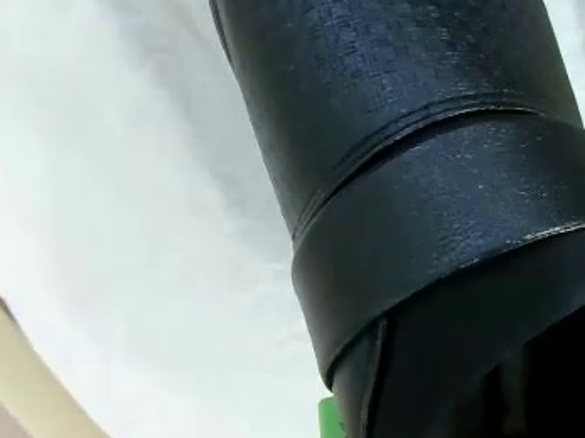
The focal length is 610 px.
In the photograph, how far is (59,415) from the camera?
37.8 centimetres

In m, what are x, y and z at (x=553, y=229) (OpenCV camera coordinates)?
(0.041, 0.001, 0.089)

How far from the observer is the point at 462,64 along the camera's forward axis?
0.103 meters

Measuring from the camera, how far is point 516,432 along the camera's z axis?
4.85 inches

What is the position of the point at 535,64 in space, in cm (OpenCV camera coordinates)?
(4.6, -3.0, 10.8)

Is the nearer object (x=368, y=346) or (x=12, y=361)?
(x=368, y=346)

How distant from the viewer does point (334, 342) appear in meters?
0.103

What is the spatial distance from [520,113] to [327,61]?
3.6 cm

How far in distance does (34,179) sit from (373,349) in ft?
0.826

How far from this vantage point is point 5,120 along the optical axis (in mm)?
280

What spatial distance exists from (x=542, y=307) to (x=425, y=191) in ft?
0.086

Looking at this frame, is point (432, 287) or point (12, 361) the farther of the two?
point (12, 361)

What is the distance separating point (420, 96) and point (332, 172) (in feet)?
0.067

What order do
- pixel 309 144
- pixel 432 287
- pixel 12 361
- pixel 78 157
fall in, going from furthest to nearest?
pixel 12 361, pixel 78 157, pixel 309 144, pixel 432 287

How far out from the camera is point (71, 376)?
0.368 m

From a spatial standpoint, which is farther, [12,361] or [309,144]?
[12,361]

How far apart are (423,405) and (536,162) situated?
0.143ft

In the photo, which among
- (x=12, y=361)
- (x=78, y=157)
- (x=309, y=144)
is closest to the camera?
(x=309, y=144)

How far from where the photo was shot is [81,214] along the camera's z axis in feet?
0.993

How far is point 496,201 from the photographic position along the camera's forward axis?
92 millimetres

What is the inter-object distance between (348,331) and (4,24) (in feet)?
0.750

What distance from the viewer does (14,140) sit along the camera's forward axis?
0.937ft

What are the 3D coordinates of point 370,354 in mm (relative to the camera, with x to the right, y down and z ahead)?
(12, 22, 95)
